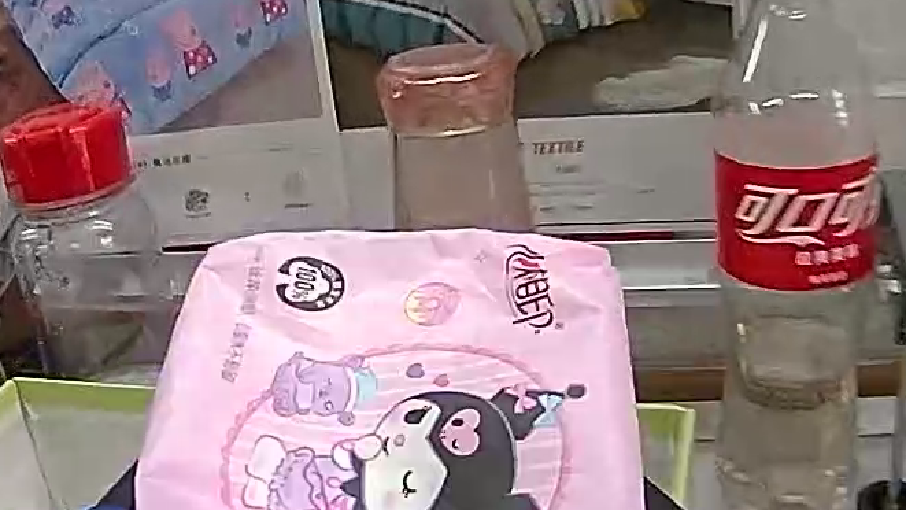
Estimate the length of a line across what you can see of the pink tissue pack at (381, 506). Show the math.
Physical size: about 5.9 cm
Edges: (138, 506), (642, 508)
Size in the image = sqrt((642 - 138)^2 + (508 - 506)^2) = 504 px
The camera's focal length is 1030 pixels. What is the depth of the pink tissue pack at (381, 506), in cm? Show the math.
Distance from the camera = focal length * physical size / size in the image = 1030 * 5.9 / 504 = 12.1 cm
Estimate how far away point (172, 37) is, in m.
0.49
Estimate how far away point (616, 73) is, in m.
0.46
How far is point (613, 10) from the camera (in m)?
0.45
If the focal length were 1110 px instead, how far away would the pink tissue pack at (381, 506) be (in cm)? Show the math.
Distance from the camera = focal length * physical size / size in the image = 1110 * 5.9 / 504 = 13.0 cm
